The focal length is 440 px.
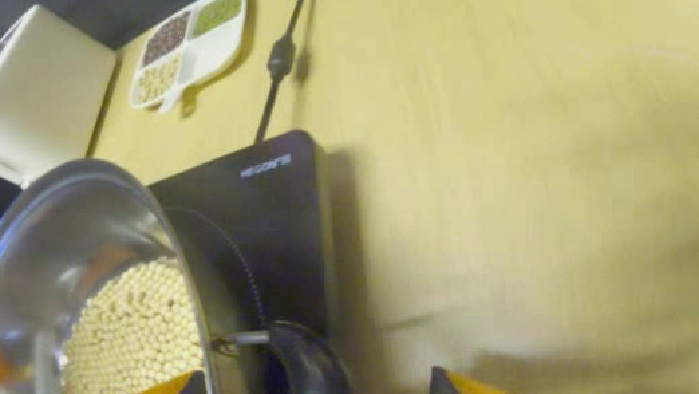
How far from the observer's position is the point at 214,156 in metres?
0.355

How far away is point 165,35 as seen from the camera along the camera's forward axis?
0.457 meters

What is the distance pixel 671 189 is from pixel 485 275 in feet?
0.400

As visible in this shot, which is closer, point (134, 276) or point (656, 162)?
point (656, 162)

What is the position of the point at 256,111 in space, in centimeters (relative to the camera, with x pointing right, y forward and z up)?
(-7.7, 34.9, 8.2)

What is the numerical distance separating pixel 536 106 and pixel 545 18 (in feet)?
0.294

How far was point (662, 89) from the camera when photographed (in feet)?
0.685

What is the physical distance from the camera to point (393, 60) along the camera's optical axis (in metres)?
0.308

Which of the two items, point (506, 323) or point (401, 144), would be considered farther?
point (401, 144)

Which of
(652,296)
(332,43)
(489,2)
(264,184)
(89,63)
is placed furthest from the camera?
(89,63)

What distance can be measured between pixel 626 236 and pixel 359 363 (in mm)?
168

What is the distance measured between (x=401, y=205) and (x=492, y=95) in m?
0.101

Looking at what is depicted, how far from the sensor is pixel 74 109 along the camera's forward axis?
1.454 ft

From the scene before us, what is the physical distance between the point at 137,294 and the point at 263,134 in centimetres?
16.0

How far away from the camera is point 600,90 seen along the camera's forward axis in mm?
228

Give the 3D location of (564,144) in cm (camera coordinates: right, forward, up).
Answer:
(12.6, 22.8, 3.5)

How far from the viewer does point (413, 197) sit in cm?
25.8

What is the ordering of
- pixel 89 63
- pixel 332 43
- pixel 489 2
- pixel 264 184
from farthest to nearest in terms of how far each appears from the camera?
pixel 89 63
pixel 332 43
pixel 489 2
pixel 264 184

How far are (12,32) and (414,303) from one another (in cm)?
56.9

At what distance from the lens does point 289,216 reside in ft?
0.738

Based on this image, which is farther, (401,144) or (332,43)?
(332,43)

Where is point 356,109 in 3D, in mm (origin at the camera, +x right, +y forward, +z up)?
(6, 304, 72)

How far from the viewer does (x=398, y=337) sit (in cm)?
22.7
